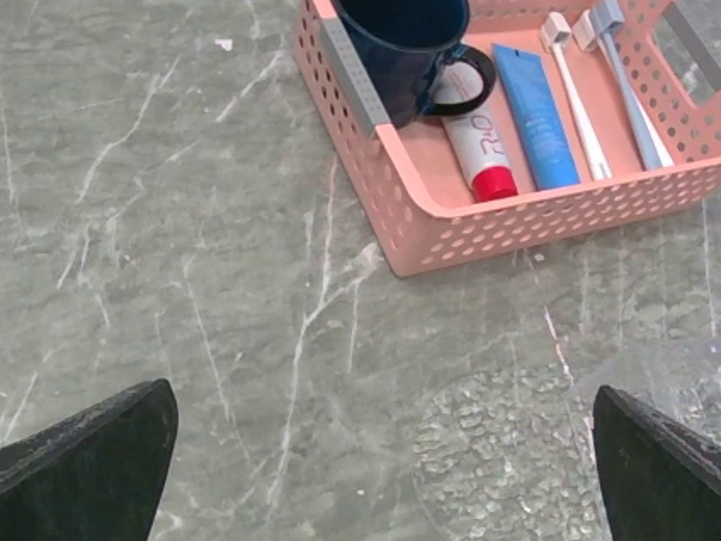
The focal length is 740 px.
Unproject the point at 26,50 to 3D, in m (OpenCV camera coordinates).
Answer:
(-0.204, -0.135, 0.473)

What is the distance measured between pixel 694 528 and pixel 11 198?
41.0cm

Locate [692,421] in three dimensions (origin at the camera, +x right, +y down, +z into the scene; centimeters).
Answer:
(21.8, 9.8, 46.0)

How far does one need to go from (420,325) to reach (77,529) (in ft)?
1.14

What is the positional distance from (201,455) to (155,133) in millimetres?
205

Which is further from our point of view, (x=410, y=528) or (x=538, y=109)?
(x=538, y=109)

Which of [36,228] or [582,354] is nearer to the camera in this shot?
[36,228]

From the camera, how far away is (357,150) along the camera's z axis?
0.46m

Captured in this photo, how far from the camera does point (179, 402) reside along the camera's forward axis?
1.265 feet

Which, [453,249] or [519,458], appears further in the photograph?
[453,249]

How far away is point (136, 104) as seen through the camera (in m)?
0.47

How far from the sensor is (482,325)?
1.504ft

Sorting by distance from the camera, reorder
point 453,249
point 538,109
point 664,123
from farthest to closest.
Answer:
point 664,123 → point 538,109 → point 453,249

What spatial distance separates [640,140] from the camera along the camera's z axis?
568 millimetres

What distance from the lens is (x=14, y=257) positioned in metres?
0.40

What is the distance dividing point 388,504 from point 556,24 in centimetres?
41.0

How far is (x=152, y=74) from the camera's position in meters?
0.49

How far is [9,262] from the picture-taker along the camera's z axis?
0.40m

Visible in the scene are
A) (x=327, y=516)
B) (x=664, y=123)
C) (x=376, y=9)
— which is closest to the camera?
(x=327, y=516)

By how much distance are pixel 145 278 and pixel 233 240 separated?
2.22 inches

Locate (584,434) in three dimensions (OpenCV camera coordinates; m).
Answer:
(0.137, 0.101, 0.436)

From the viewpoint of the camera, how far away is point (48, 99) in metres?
0.46

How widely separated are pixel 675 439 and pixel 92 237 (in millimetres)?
373
